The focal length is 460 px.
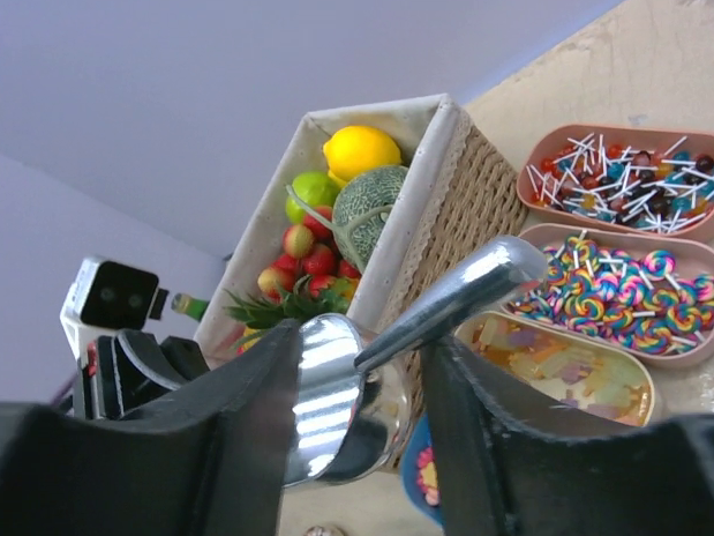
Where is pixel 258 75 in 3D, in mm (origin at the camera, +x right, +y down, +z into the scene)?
(-138, -271, 645)

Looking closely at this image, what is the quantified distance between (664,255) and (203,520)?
0.421 meters

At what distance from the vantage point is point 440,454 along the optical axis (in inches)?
3.91

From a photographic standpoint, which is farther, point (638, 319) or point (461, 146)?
point (461, 146)

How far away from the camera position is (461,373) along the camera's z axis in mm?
99

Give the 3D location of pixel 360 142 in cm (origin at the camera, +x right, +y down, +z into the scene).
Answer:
(0.4, -13.9, 50.8)

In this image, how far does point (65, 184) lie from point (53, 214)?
0.068 m

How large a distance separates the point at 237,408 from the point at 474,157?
414mm

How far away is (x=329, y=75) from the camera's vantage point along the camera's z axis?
2.122ft

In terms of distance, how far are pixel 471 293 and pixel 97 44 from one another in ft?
2.267

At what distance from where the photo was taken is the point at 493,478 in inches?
2.45

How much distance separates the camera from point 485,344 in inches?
18.12

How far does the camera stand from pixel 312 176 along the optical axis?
0.563 metres

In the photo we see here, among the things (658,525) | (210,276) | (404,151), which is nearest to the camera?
(658,525)

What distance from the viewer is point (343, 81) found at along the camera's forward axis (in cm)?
65.6

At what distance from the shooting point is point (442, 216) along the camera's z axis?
0.431 meters

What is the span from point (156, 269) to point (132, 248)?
0.058 meters

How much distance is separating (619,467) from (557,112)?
591 mm

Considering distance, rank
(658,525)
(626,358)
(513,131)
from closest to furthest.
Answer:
(658,525) < (626,358) < (513,131)

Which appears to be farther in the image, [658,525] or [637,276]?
[637,276]

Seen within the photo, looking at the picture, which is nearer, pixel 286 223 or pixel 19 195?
pixel 286 223

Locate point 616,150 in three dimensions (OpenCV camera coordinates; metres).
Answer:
(0.260, -0.117, 0.449)

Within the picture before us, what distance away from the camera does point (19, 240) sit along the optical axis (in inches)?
28.51
